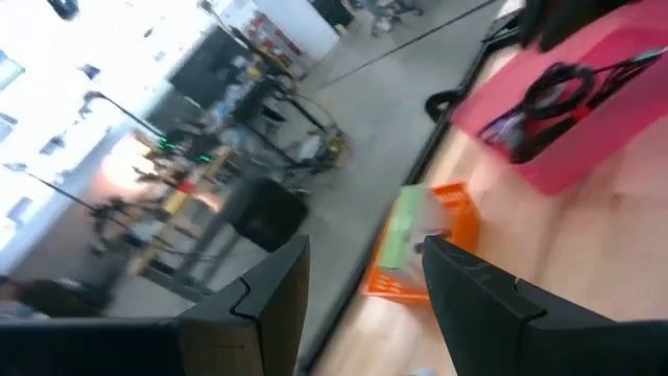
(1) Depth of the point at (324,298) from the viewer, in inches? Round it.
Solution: 78
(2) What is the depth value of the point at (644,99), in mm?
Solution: 333
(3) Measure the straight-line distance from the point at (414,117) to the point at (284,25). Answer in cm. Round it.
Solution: 314
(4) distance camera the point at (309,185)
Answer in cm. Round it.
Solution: 318
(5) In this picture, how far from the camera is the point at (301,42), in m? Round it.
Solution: 4.83
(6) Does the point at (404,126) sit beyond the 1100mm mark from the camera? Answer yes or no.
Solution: yes
